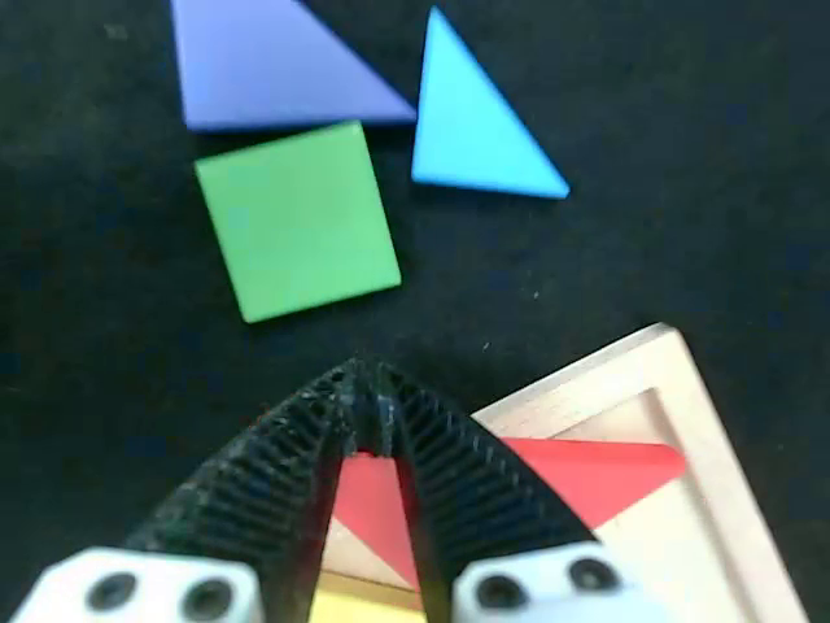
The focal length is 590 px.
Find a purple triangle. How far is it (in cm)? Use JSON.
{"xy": [266, 66], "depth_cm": 12.8}
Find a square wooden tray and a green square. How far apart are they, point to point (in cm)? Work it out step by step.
Square wooden tray: pixel (571, 391), depth ≈ 14.2 cm
Green square: pixel (300, 218), depth ≈ 12.7 cm
Gap across the image ≈ 7.4 cm
Depth gap = 14.2 − 12.7 = 1.5 cm
Straight-line distance = √(gap across the image² + depth gap²) = √(7.4² + 1.5²) = 7.6 cm
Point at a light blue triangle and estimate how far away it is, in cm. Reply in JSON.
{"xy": [474, 123], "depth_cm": 13.3}
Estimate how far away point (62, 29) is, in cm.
12.6
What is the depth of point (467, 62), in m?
0.131
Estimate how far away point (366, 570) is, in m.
0.152
